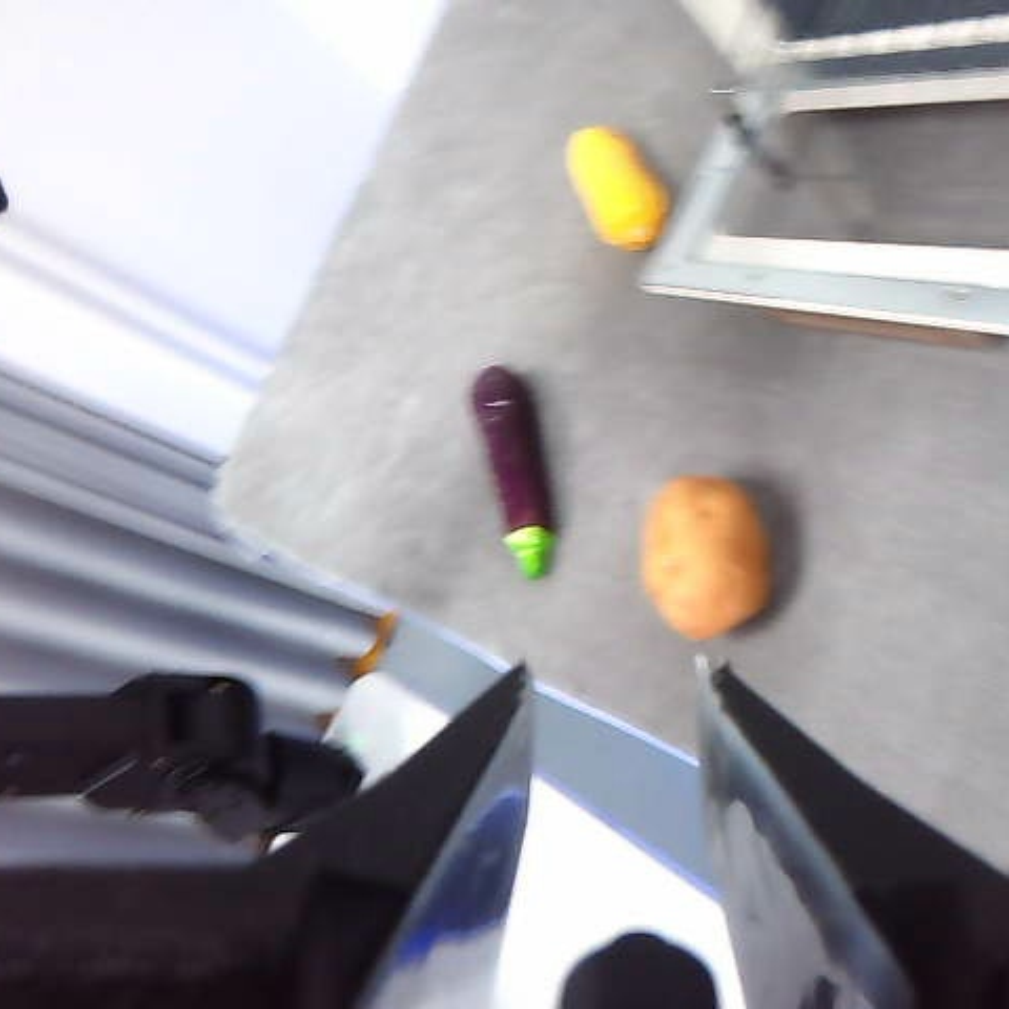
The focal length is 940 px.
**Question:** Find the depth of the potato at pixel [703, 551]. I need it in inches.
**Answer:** 18.7 inches, roughly.

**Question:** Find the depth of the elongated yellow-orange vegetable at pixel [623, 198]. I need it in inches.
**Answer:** 25.6 inches, roughly.

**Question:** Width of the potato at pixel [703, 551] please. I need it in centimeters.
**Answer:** The potato at pixel [703, 551]: about 6.6 centimeters.

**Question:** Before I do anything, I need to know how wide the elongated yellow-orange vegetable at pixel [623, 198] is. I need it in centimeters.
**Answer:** Around 5.2 centimeters across.

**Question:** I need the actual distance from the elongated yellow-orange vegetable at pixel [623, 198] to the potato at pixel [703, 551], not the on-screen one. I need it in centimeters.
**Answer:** About 29.6 centimeters, straight-line.

